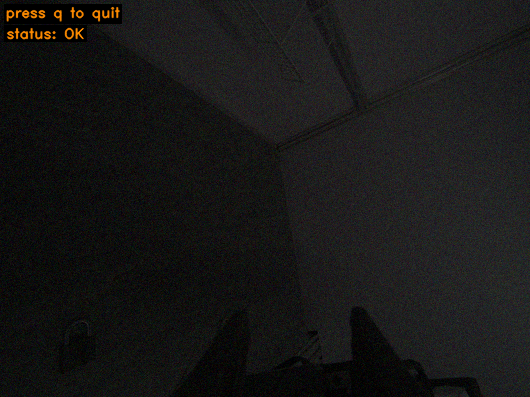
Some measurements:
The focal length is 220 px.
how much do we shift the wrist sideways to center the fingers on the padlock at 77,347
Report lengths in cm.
left by 27.3
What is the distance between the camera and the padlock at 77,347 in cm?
28.0
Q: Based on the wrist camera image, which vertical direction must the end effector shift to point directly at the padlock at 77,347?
down
